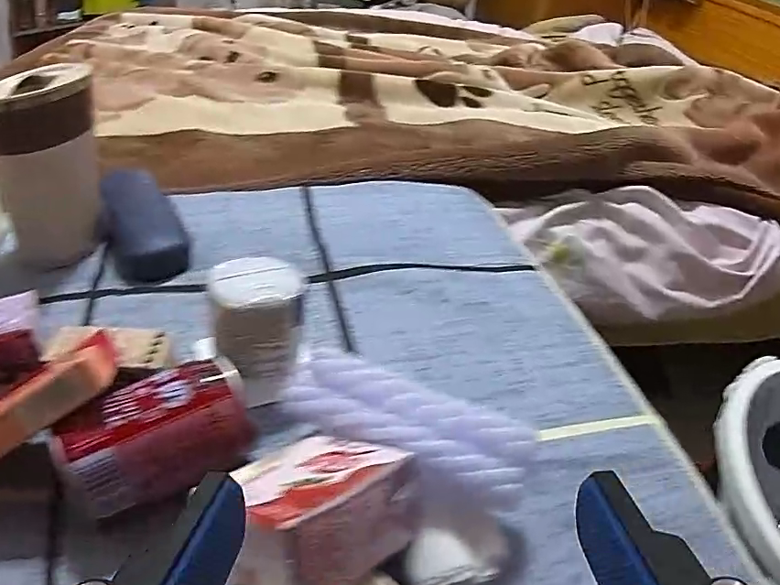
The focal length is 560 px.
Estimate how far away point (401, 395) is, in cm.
23.0
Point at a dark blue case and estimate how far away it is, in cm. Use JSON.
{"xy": [143, 225], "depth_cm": 35.9}
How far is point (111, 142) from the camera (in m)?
0.621
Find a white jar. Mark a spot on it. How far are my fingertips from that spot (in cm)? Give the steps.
Where the fingertips would meet: at (414, 477), depth ≈ 13.1 cm
White jar: at (257, 321), depth ≈ 25.7 cm
Forward = object depth - fingertip depth = 25.7 - 13.1 = 12.6 cm
Right of the fingertips ≈ -7.4 cm
Down from the fingertips ≈ -3.9 cm
Distance = √(forward² + right² + down²) = √(12.6² + (-7.4)² + (-3.9)²) = 15.1 cm
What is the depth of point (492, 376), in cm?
31.5
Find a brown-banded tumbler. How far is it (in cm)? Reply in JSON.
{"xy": [42, 166], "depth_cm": 30.0}
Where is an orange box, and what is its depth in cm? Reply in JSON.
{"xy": [10, 422], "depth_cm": 17.9}
